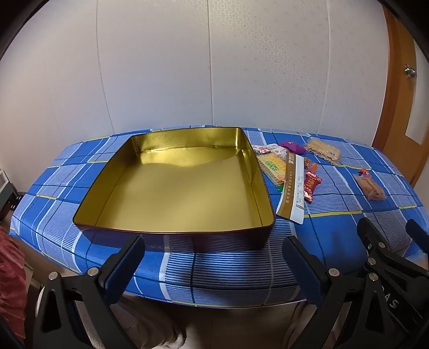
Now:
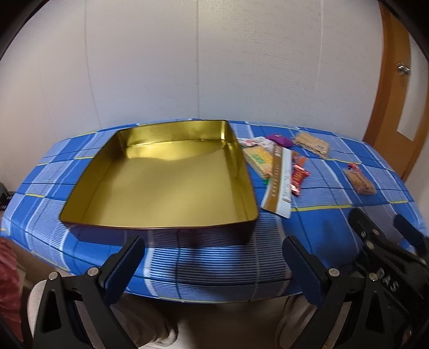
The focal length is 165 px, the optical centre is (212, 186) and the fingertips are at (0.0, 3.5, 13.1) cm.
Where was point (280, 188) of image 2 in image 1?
[294, 195]
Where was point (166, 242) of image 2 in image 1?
[181, 246]
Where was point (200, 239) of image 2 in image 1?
[216, 244]
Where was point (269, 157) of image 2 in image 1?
[282, 164]
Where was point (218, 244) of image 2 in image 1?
[233, 249]
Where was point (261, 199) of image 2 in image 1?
[276, 205]
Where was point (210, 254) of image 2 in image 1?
[225, 259]
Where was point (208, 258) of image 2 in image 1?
[223, 262]
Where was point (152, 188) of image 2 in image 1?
[167, 194]
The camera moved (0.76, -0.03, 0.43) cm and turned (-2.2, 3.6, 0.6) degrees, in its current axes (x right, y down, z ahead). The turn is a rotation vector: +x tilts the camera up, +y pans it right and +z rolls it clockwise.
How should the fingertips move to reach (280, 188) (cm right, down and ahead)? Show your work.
In image 1: (294, 195)
Lens distortion: small
Corrected for the turn = (294, 195) rotated by (2.2, -3.6, -0.6) degrees = (281, 188)
Shift in x = 281 − 280 = 1 px, too small to triangulate
Estimated depth ≈ 23.7 cm
Right of the camera ≈ 10.4 cm
Down from the camera ≈ 0.3 cm
From the fingertips = (right, down, depth) − fingertips = (10.4, 0.3, 23.7) − (0.0, 3.5, 13.1) = (10.4, -3.2, 10.6) cm
Is that point where the fingertips would close? no
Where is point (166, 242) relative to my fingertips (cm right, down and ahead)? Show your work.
In image 1: (181, 246)
Lens distortion: small
Corrected for the turn = (181, 246) rotated by (2.2, -3.6, -0.6) degrees = (171, 240)
Shift in x = 171 − 166 = 5 px, too small to triangulate
Estimated depth ≈ 18.2 cm
Right of the camera ≈ -5.6 cm
Down from the camera ≈ 6.5 cm
From the fingertips = (right, down, depth) − fingertips = (-5.6, 6.5, 18.2) − (0.0, 3.5, 13.1) = (-5.6, 3.0, 5.1) cm
Is that point where the fingertips would close? no
